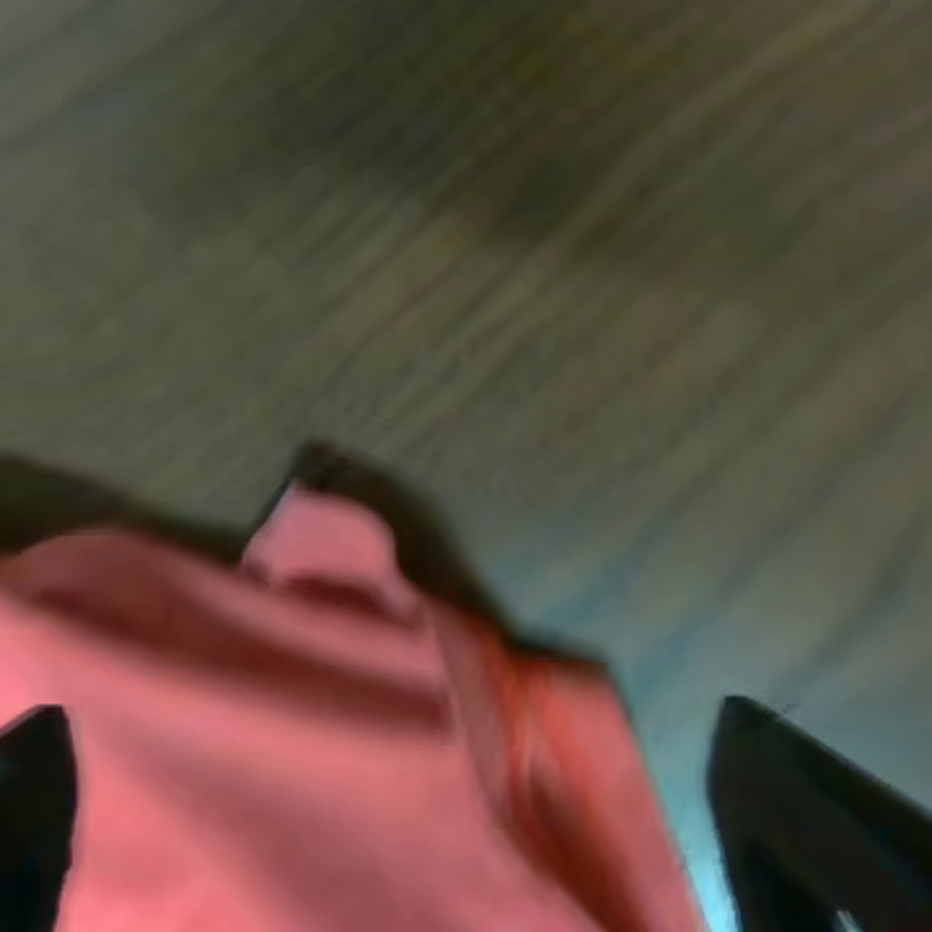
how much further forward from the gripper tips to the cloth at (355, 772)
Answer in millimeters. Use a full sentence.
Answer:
In the gripper's forward direction, the gap from the tips to the cloth at (355, 772) measures 66 millimeters.
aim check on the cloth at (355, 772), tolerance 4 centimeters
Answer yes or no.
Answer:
no
